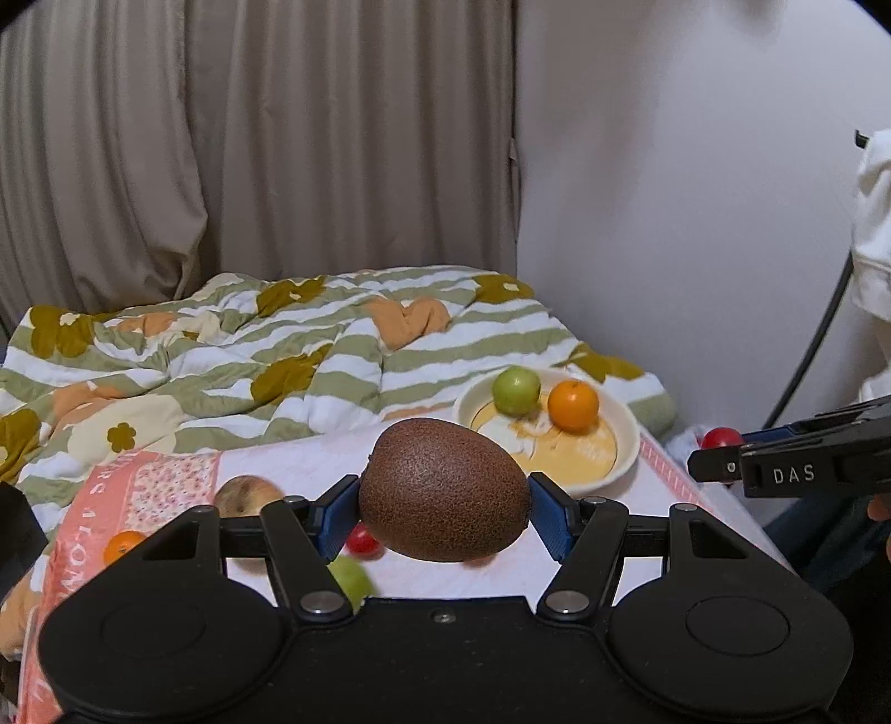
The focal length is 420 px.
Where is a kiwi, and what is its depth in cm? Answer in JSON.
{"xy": [444, 490], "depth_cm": 12.9}
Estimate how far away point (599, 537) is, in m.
0.086
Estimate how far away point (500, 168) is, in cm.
131.9
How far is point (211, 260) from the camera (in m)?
1.242
